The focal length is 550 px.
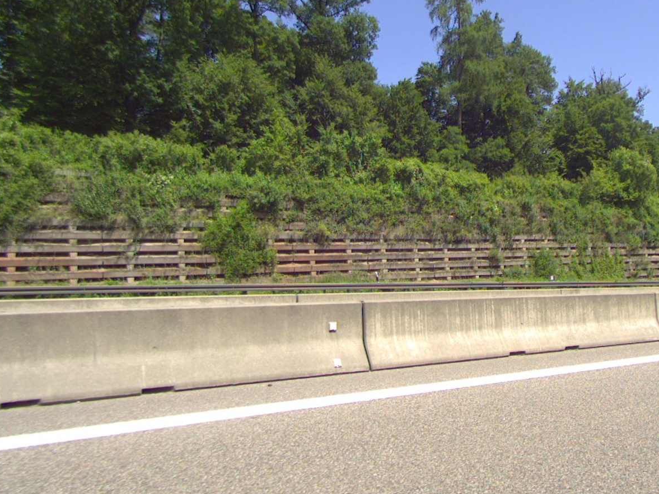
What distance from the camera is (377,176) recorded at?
3565 cm

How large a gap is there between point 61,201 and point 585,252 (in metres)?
35.9

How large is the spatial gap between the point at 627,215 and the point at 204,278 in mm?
36856

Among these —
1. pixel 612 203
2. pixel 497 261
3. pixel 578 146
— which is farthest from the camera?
pixel 578 146

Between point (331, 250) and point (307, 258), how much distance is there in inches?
63.1

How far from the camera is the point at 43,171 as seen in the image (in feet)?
87.5

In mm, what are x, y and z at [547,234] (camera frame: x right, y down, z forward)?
(16565, -937, 40693)

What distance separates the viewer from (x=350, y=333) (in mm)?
6736

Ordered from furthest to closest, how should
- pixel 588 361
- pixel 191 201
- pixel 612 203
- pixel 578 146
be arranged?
pixel 578 146 > pixel 612 203 > pixel 191 201 > pixel 588 361

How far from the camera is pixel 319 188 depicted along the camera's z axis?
32702 mm

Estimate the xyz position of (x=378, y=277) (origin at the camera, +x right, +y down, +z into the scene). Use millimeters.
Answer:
(2672, 1562, 29675)

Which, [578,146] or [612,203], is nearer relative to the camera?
[612,203]

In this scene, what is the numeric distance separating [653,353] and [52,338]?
296 inches

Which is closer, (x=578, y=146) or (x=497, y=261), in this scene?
(x=497, y=261)

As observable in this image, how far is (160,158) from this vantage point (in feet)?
97.0

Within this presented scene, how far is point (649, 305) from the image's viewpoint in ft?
31.1

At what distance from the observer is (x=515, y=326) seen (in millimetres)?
7938

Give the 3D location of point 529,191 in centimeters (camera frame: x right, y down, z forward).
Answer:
(1544, -412, 4129)

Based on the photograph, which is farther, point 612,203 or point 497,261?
point 612,203

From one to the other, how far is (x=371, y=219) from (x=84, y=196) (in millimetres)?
15642

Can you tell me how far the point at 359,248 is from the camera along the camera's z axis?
3305 cm

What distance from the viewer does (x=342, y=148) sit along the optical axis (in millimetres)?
34293

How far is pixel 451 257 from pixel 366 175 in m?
7.65
